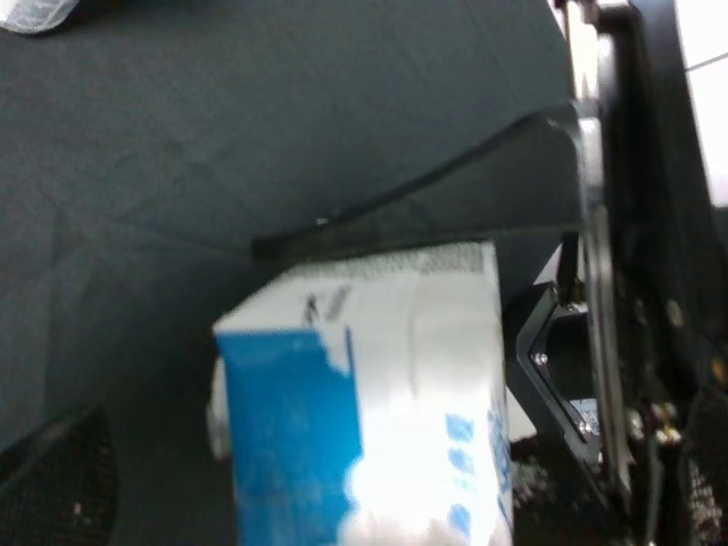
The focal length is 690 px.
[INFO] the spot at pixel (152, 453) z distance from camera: 13.5 in.
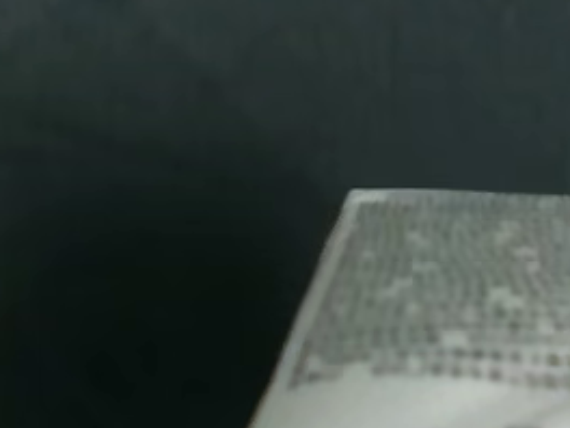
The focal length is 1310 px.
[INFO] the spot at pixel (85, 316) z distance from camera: 13.4 in.
